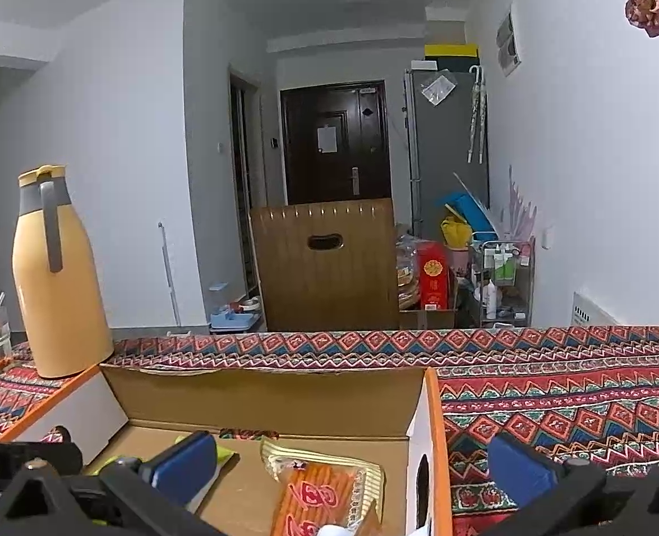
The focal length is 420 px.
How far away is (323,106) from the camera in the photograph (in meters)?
4.580

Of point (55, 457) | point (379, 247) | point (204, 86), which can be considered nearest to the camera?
point (55, 457)

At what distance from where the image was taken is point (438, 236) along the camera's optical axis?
2.921 m

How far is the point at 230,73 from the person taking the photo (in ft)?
10.886

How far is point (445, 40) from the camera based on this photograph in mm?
3240

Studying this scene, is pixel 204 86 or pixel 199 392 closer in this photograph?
pixel 199 392

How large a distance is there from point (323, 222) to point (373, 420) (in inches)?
33.74

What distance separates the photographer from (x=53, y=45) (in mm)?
2559

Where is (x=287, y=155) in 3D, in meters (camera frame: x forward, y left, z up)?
(4.764, 0.496, 1.329)

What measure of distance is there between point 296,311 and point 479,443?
2.754 feet

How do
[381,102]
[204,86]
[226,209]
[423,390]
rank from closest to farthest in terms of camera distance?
[423,390] < [204,86] < [226,209] < [381,102]

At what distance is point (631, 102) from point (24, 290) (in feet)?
4.434

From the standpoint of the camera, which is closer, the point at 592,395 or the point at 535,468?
the point at 535,468

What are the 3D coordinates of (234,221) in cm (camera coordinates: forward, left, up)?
(345.6, 79.5, 40.0)

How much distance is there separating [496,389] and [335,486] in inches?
8.93

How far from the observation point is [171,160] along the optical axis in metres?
2.643

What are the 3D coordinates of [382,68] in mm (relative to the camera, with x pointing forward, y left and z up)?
(4337, -554, 2292)

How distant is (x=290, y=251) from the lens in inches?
44.08

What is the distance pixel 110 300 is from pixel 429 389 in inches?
125.91

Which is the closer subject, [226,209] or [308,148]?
[226,209]

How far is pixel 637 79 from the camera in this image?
30.34 inches

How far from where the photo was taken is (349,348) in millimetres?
536

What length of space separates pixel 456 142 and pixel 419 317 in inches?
62.53
